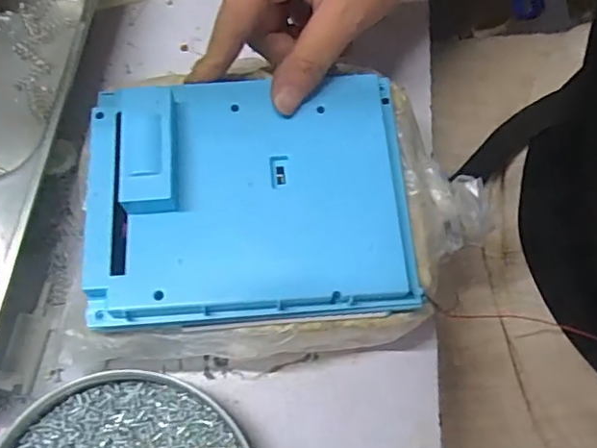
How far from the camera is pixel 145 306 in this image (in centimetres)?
25.4

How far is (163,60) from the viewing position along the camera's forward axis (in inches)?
14.43

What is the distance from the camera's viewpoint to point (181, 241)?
0.27 meters

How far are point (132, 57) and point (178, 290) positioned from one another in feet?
0.60

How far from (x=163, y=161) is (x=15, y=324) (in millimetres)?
133

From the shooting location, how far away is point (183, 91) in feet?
0.96

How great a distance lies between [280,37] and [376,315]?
15.3 cm

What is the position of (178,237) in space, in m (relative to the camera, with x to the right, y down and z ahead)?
(-0.057, 0.007, 0.266)

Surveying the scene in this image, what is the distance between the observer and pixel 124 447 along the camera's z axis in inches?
11.28

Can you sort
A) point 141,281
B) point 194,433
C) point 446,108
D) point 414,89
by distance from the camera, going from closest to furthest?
point 141,281
point 194,433
point 414,89
point 446,108

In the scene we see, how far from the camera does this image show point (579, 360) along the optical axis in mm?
354

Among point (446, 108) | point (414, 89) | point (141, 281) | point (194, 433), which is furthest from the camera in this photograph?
point (446, 108)

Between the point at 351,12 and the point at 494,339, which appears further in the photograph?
the point at 494,339

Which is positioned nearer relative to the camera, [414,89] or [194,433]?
[194,433]

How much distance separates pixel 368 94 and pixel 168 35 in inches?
6.06

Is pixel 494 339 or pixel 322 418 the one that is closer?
pixel 322 418

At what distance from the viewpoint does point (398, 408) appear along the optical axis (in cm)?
30.4

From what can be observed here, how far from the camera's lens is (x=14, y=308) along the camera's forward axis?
0.31 metres

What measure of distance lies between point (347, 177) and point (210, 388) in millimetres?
136

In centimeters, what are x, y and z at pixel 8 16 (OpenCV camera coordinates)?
(-19.1, -13.6, 36.8)

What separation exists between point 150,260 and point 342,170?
0.11 meters

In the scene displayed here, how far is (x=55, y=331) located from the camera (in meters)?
0.31

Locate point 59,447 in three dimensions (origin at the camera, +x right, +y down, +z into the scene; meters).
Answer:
(-0.121, 0.113, 0.283)
